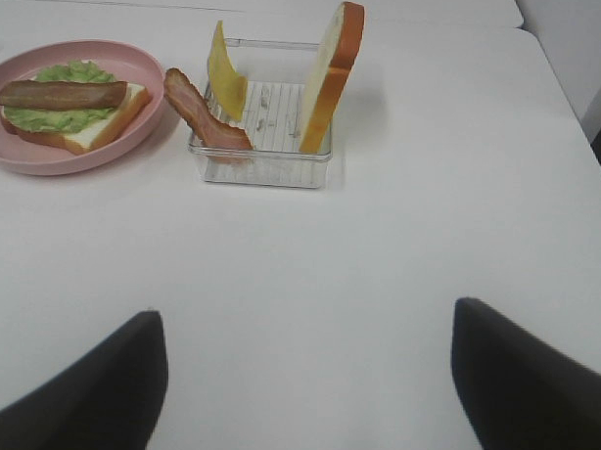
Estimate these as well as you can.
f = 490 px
[INFO] the spot at (200, 218) observed depth: 17.7 in
[INFO] the spot at (274, 109) distance to camera: 21.7 in
[INFO] the spot at (215, 157) range from camera: 17.8 in
[INFO] the spot at (549, 280)-the spot at (538, 12) closer to camera: The spot at (549, 280)
[INFO] viewer distance to the spot at (384, 12): 26.9 in
[INFO] the spot at (35, 100) observed depth: 19.8 in
